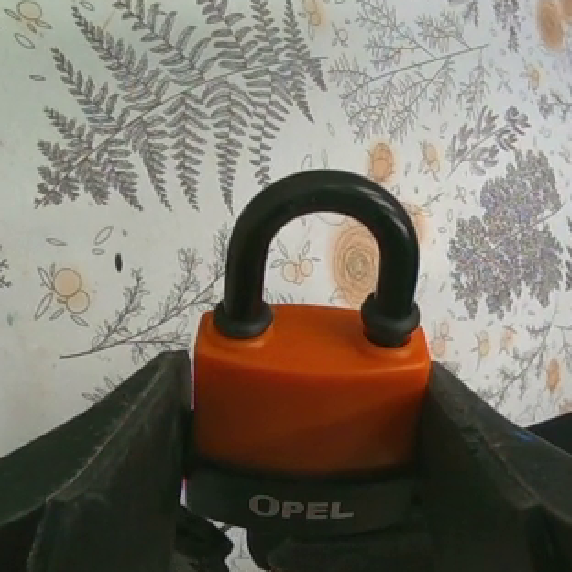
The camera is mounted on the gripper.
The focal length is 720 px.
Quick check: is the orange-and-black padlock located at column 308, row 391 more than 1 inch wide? Yes
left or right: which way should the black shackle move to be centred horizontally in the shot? Left
